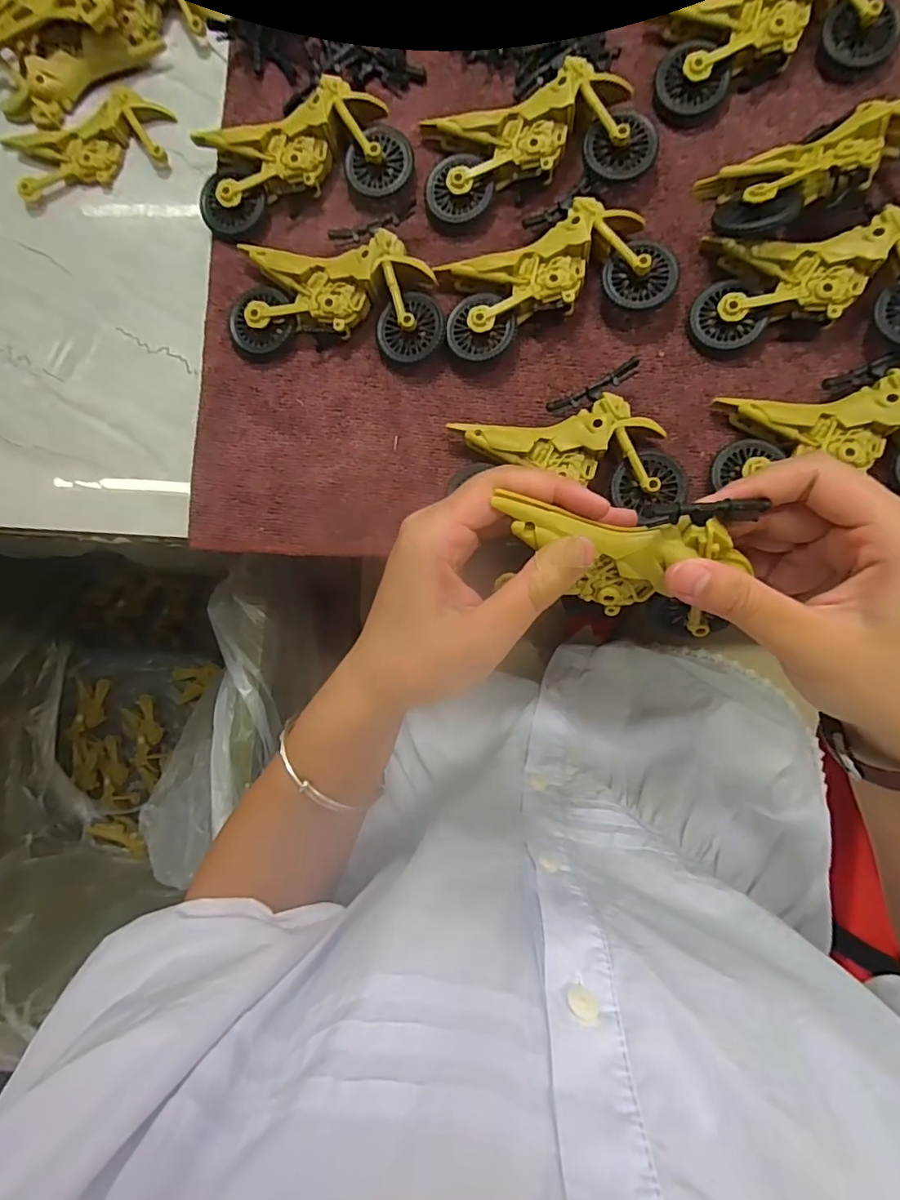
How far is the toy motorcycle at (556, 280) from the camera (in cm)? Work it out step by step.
Edge pixels: (444, 333), (677, 259)
Physical size ≈ 12.5 cm
Size in pixels = √((677 − 444)² + (333 − 259)²) = 244 px
Focal length ≈ 540 px
Depth = focal length × physical size / size in pixels = 540 × 12.5 / 244 = 27.7 cm
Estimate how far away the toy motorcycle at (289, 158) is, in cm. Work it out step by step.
Edge pixels: (200, 207), (412, 148)
Physical size ≈ 11.9 cm
Size in pixels = √((412 − 200)² + (207 − 148)²) = 220 px
Depth = focal length × physical size / size in pixels = 540 × 11.9 / 220 = 29.2 cm
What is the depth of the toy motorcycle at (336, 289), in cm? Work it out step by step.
Edge pixels: (230, 313), (444, 320)
Physical size ≈ 11.4 cm
Size in pixels = √((444 − 230)² + (320 − 313)²) = 214 px
Depth = focal length × physical size / size in pixels = 540 × 11.4 / 214 = 28.8 cm
